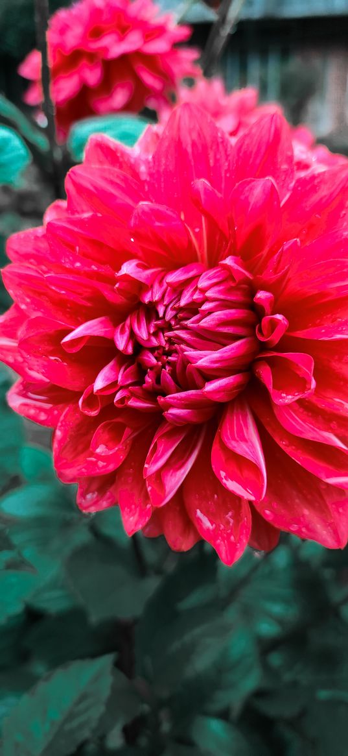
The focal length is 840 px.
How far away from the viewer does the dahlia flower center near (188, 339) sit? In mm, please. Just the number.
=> 302
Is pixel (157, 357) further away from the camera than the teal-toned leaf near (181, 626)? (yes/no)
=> No
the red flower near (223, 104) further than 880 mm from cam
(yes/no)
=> No
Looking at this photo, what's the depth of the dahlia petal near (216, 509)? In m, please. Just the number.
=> 0.297
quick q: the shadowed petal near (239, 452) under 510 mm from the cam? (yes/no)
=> Yes
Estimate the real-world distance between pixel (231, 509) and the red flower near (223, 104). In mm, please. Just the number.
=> 265
